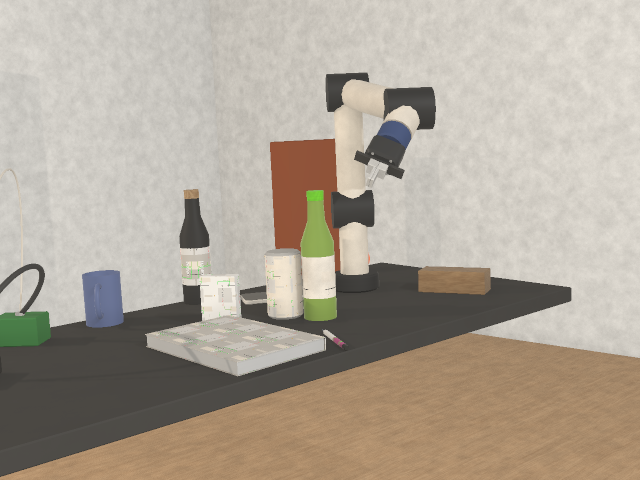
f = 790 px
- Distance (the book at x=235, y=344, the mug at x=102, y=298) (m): 0.36
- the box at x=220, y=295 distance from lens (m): 1.40
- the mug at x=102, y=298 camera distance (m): 1.43
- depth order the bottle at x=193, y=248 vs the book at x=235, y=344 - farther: bottle
